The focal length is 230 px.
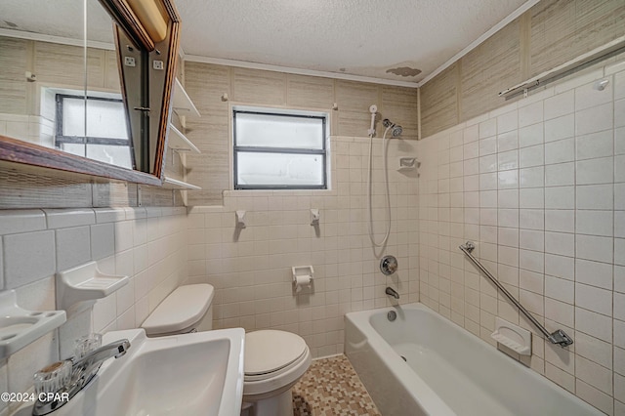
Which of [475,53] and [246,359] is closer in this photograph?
[246,359]

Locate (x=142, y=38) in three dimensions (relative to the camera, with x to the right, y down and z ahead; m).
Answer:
(-0.70, -0.70, 0.93)

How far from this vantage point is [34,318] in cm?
45

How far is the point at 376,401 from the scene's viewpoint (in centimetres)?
144

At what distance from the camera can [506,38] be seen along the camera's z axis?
1.41m

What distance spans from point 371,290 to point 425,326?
0.57 metres

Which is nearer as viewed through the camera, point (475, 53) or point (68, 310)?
point (68, 310)

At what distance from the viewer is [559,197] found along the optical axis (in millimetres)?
1158

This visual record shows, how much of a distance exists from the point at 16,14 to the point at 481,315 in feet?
7.91

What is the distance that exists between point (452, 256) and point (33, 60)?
230 centimetres

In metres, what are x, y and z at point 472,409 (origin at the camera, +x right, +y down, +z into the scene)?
(0.98, 1.24, 1.38)

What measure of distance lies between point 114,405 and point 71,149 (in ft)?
2.39

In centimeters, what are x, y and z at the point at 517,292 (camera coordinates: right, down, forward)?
(123, 51, 136)

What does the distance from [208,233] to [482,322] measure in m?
2.09

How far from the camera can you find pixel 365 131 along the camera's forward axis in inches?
80.1

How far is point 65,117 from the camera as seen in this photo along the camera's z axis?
1.88ft

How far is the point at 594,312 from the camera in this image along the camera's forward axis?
104cm

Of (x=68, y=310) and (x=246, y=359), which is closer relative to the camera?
(x=68, y=310)

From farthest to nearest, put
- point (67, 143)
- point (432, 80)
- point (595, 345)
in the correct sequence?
point (432, 80)
point (595, 345)
point (67, 143)

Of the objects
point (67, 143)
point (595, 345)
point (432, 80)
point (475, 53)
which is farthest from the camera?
point (432, 80)

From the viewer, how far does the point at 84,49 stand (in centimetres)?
67

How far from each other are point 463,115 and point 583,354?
156 cm

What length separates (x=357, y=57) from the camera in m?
1.73
